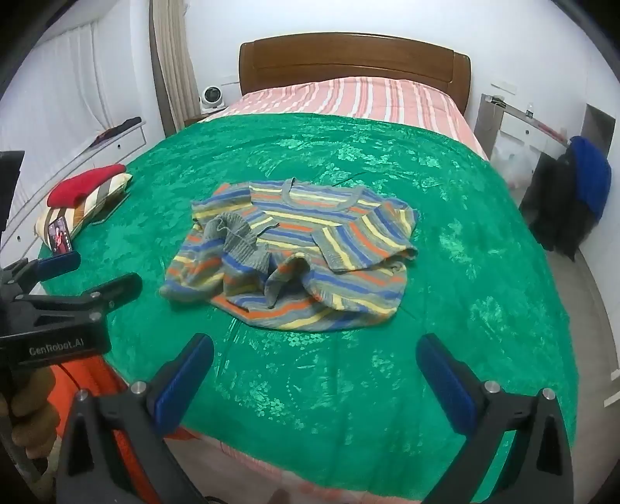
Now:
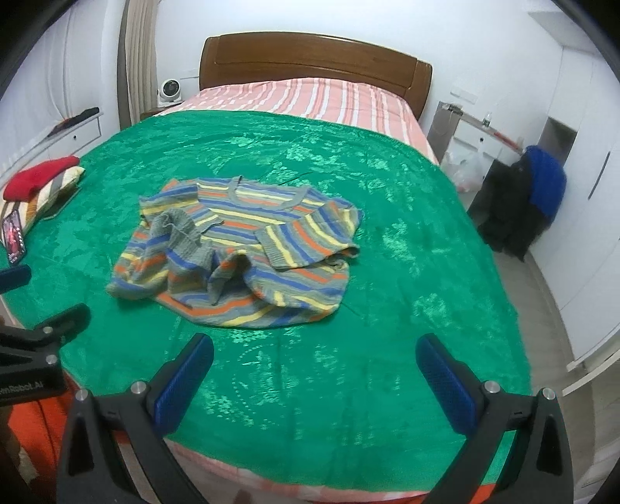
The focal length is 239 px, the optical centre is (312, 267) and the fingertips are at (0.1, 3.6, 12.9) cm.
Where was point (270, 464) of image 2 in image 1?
[315, 468]
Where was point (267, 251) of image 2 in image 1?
[324, 253]
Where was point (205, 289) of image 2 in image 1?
[261, 292]
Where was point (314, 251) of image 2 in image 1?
[372, 253]
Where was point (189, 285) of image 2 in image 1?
[245, 287]
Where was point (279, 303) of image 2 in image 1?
[338, 306]
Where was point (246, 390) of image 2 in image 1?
[299, 394]
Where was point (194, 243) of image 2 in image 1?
[250, 246]
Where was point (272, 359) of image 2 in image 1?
[328, 363]
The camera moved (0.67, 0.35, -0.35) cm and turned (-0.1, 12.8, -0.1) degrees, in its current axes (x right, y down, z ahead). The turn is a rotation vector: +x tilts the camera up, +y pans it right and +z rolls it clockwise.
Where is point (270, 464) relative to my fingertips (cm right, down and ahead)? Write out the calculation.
Match in image 1: (315, 468)
Lens distortion: too large to triangulate
Estimated depth ≈ 18.6 cm
Right of the camera ≈ -4.5 cm
Down from the camera ≈ 20.9 cm
Offset = (right, down, depth) − fingertips = (-4.5, 20.9, 18.6) − (0.1, 3.6, 12.9) = (-4.6, 17.3, 5.7) cm
Is that point where the fingertips would close? no
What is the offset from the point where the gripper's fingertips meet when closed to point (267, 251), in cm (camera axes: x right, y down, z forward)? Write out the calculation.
Match in image 1: (324, 253)
Lens distortion: small
Corrected for the turn = (324, 253) rotated by (0.1, -12.8, 0.1) degrees = (270, 252)
Parallax in x = 270 − 267 = 3 px, too small to triangulate
Estimated depth ≈ 36.4 cm
Right of the camera ≈ -7.0 cm
Down from the camera ≈ -2.5 cm
Offset = (right, down, depth) − fingertips = (-7.0, -2.5, 36.4) − (0.1, 3.6, 12.9) = (-7.1, -6.1, 23.5) cm
Is that point where the fingertips would close? no
